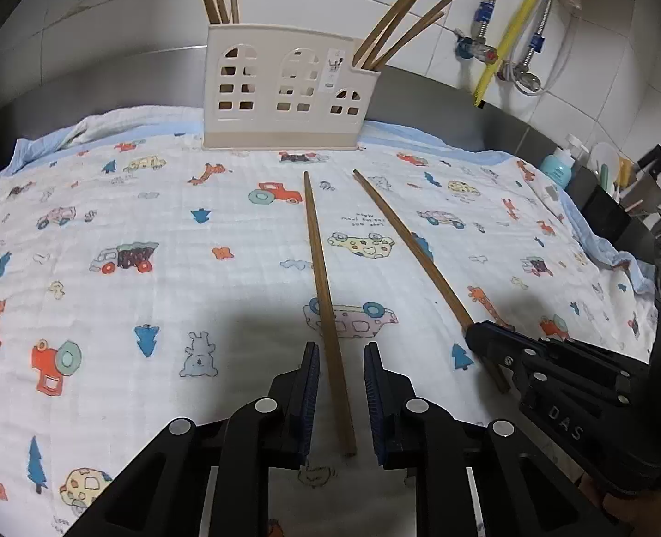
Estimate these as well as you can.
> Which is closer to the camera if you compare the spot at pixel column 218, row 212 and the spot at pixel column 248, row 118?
spot at pixel column 218, row 212
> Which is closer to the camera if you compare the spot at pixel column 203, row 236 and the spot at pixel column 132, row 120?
spot at pixel column 203, row 236
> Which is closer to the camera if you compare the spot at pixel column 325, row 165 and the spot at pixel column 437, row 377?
spot at pixel column 437, row 377
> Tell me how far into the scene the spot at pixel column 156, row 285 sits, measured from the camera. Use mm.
149
